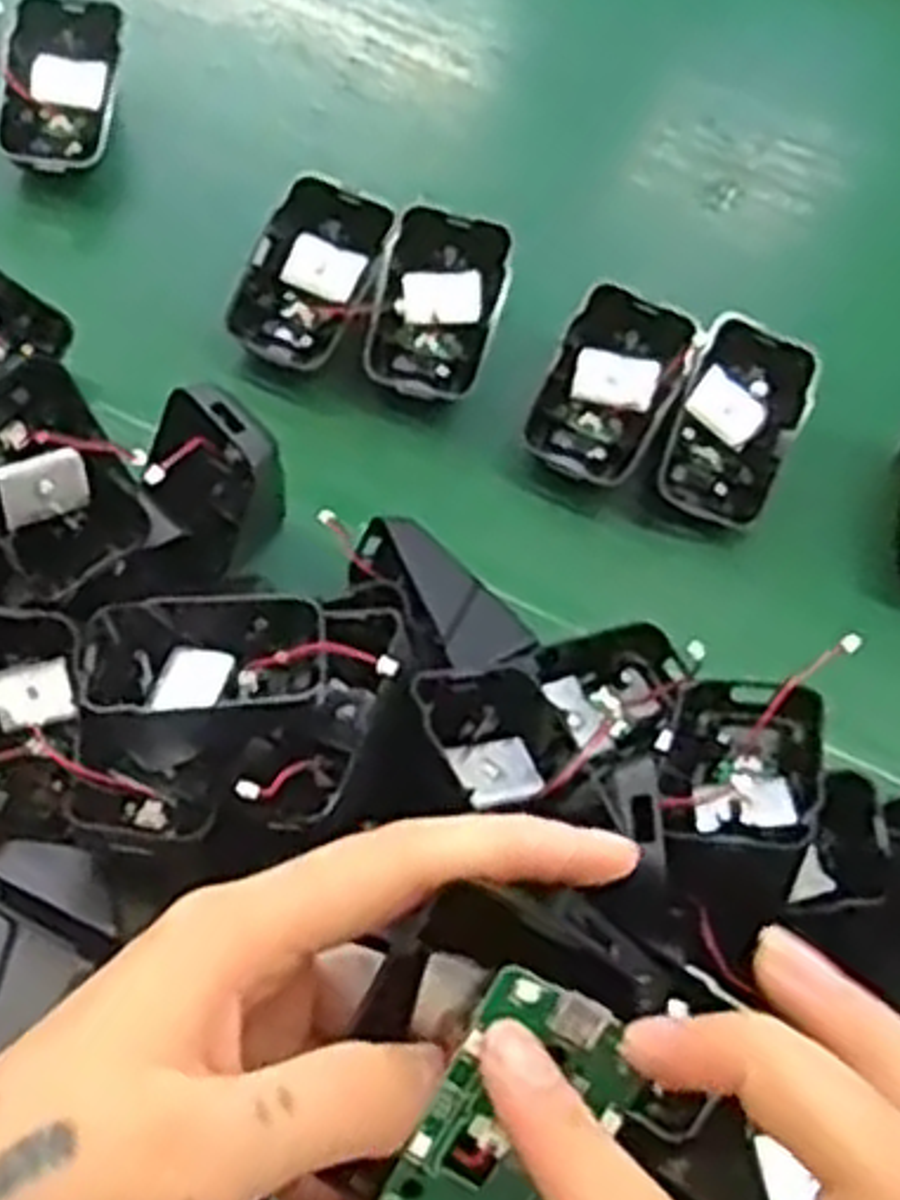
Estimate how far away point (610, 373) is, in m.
0.48
